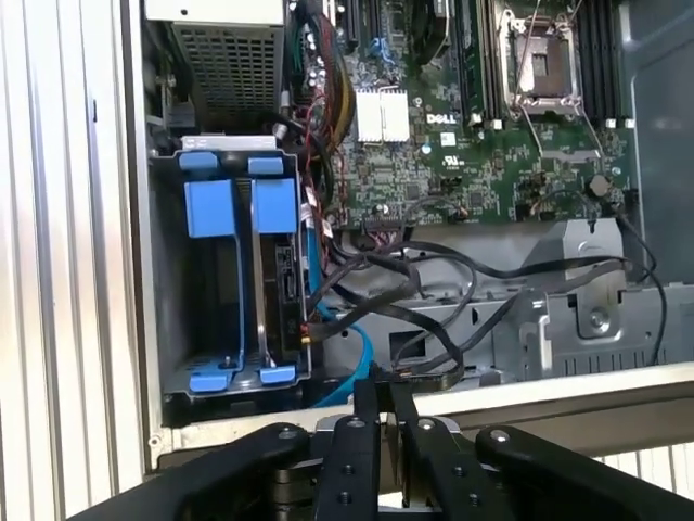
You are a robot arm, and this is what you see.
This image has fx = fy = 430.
Q: Give a pixel on a perforated grey cage, and its distance along the optical axis in centimeters.
A: (x=229, y=55), 22.6 cm
Q: Compared with the spot at (x=144, y=452), is the spot at (x=669, y=142) farther from the camera? Yes or no?
A: yes
Q: Is it the case that the spot at (x=388, y=187) lies farther from the camera than the spot at (x=485, y=462)? Yes or no?
A: yes
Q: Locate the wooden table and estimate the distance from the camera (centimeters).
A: not in the image
